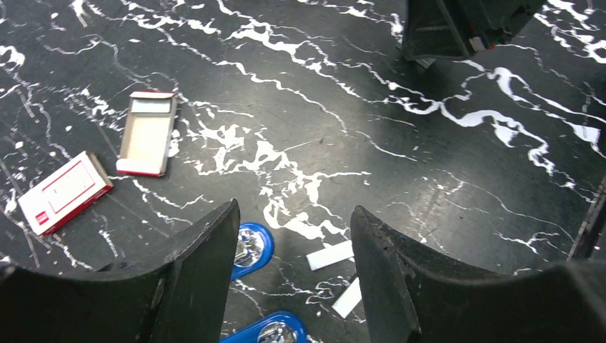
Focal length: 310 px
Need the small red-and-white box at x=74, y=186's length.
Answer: 0.073 meters
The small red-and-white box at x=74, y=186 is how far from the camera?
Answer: 0.257 meters
